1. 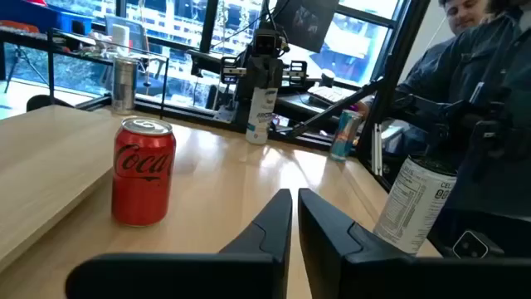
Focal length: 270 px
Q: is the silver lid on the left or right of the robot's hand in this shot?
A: left
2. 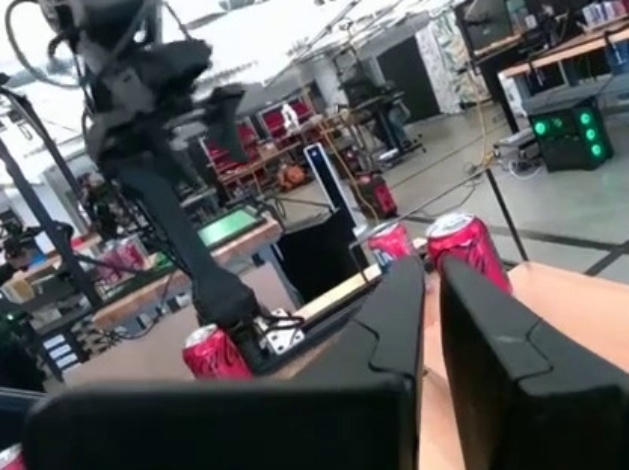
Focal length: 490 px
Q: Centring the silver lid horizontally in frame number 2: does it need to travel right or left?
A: left
